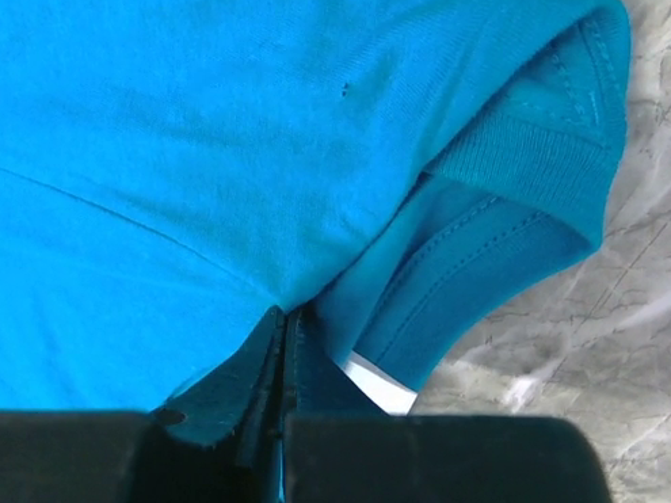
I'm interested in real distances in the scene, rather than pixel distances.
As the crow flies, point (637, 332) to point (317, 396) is 8cm.
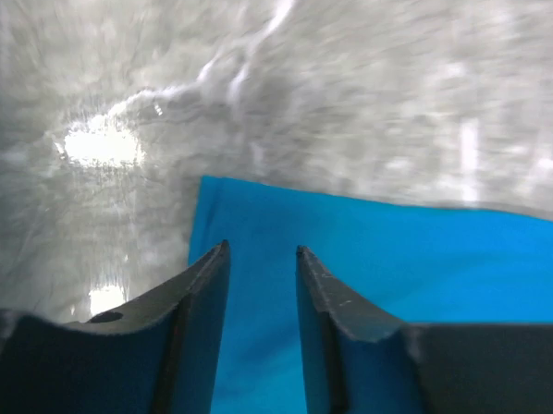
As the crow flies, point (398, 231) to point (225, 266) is 11cm.
